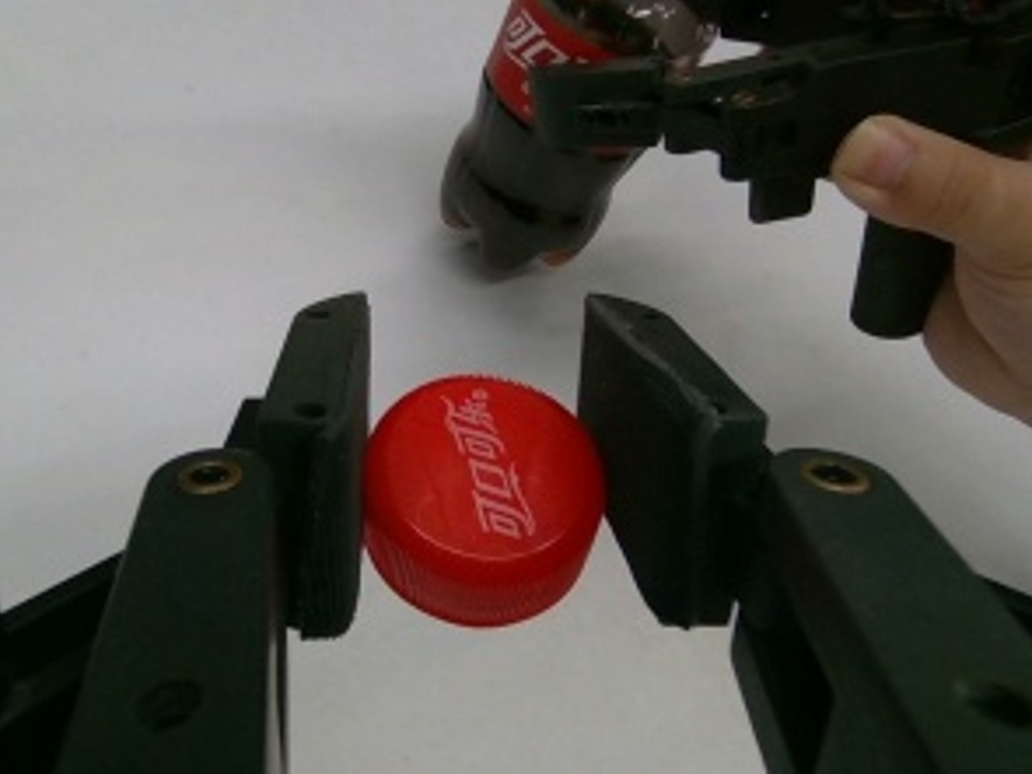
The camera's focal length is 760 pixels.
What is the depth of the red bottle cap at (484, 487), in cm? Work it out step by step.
True size ≈ 3.0 cm
Endpoints: (484, 376), (484, 625)
Size in pixels = 625 - 376 = 249 px
Distance = focal length · true size / size in pixels = 760 · 3.0 / 249 = 9.2 cm
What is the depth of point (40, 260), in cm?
25.6
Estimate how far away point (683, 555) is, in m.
0.08
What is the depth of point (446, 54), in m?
0.39
